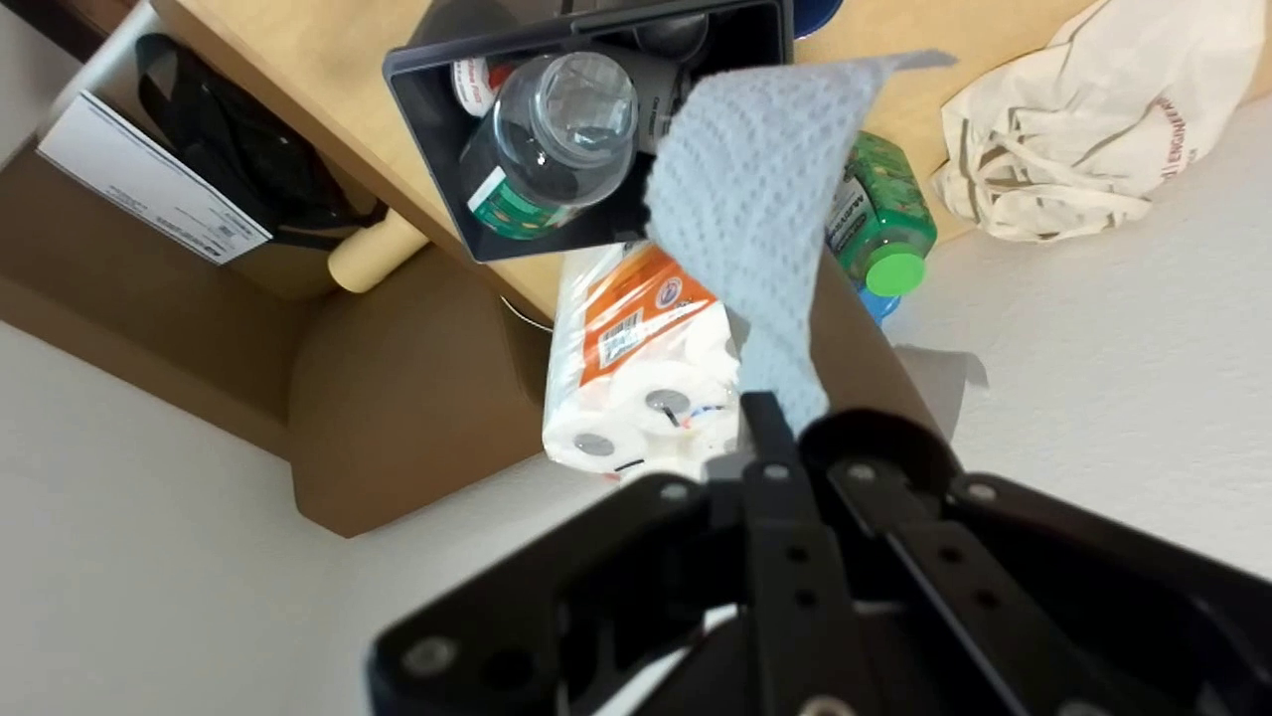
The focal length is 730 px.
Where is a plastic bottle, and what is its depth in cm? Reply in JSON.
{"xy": [545, 160], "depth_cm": 38.1}
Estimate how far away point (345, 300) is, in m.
1.419
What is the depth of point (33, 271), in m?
1.134
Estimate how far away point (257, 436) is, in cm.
138.8
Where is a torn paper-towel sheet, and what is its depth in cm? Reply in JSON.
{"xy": [752, 150], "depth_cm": 17.1}
